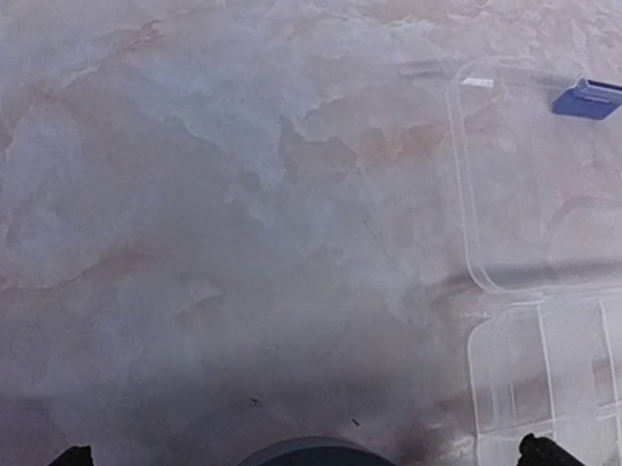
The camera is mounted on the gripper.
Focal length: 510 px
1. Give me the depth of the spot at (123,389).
roughly 11.1 cm
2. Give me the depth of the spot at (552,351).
roughly 13.2 cm
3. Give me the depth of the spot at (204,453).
roughly 10.9 cm
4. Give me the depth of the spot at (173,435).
roughly 11.0 cm
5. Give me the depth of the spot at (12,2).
roughly 14.4 cm
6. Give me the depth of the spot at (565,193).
roughly 15.1 cm
